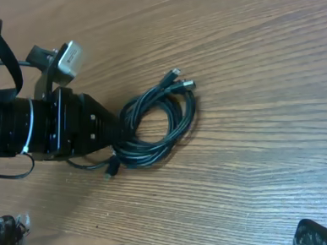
How far should the hand move laterally to line up with the coil at pixel x=111, y=168? -> Left by 0.065 meters
The coil at pixel x=111, y=168: how far in front of the fingers, along the direction the hand points? -> Roughly 0.229 meters
